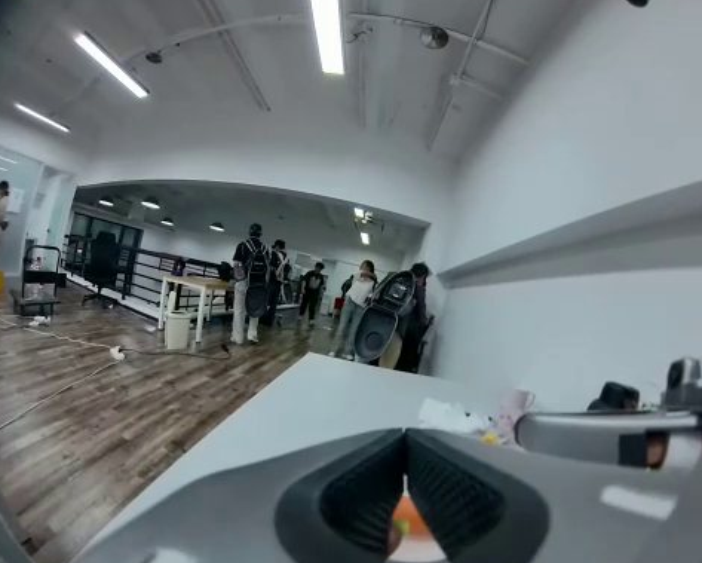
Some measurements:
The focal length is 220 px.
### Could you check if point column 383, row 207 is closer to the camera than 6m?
Yep

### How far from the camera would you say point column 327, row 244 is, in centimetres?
It's about 447.8cm away.

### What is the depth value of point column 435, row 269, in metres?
About 2.503m.

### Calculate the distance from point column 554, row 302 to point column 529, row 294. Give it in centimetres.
I get 21.1cm.

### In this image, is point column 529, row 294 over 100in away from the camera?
Nope

